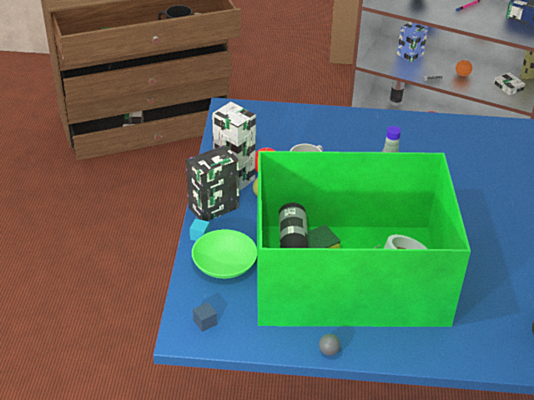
Q: distance between the bottle at x=293, y=226 and the box at x=213, y=183 in cm?
Answer: Approximately 22 centimetres
How far back from the lens is the bottle at x=293, y=226 in cm?
Answer: Approximately 187 centimetres
How far back from the lens is the cube at x=204, y=317 in cm?
Answer: Approximately 175 centimetres
Work out how far pixel x=4, y=387 is from the camera's viewpoint. [cm]
Answer: Approximately 247 centimetres
distance camera the box at x=213, y=183
[cm]
Answer: Approximately 195 centimetres
Could you tell me how far apart pixel x=434, y=202 and the cube at x=204, y=317 really are in cm?
Answer: Approximately 58 centimetres
Which of these is closer to the viewer: pixel x=296, y=301 or pixel x=347, y=144?
Answer: Pixel x=296, y=301
